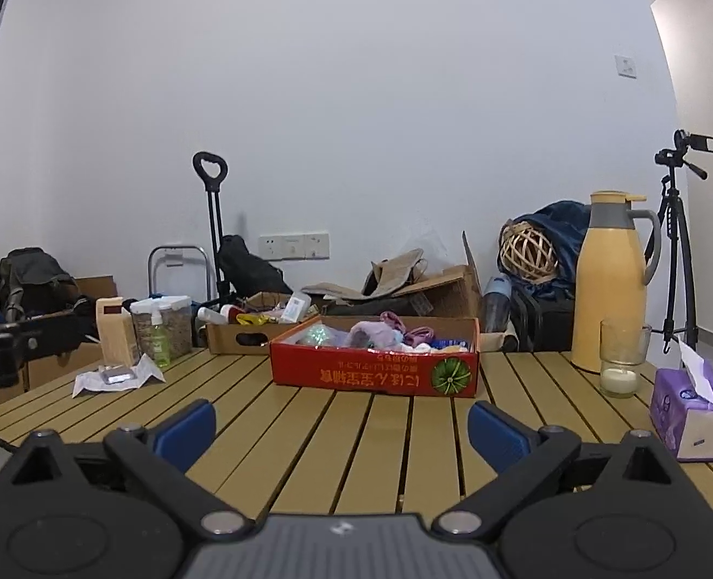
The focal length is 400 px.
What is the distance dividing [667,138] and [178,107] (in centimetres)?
190.4

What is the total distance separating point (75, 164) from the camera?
1.505 m

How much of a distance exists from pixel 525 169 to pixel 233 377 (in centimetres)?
110.7

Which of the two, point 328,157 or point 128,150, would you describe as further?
point 128,150

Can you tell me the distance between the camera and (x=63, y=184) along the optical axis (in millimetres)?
1529

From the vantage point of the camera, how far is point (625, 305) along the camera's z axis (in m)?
0.559

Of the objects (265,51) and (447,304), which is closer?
(447,304)

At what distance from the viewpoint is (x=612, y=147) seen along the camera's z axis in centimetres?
115.7

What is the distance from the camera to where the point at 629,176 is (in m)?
1.157

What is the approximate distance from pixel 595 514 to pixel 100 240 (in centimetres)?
191.3

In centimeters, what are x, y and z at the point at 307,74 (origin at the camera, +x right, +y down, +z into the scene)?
(-17.2, -78.3, 130.9)

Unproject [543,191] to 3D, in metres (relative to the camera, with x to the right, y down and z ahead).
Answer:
(0.627, -0.334, 1.226)

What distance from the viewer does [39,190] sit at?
1554 millimetres

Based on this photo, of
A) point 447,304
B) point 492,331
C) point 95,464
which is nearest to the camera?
point 95,464

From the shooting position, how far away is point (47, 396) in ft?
1.827

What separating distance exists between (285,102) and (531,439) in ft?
4.804

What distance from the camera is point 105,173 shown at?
58.50 inches
